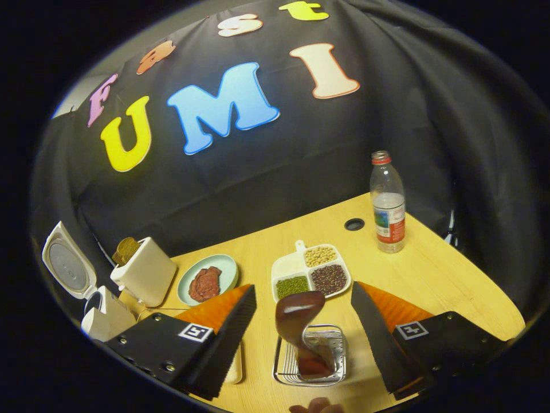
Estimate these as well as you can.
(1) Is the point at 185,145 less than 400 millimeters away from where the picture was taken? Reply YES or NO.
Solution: NO
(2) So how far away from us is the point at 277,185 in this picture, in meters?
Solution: 0.610 meters
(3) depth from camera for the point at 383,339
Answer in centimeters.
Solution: 6.1 centimeters
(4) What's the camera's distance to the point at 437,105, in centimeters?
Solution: 34.3 centimeters
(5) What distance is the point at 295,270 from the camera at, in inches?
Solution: 14.6 inches
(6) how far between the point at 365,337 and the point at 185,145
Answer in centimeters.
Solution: 74.8 centimeters
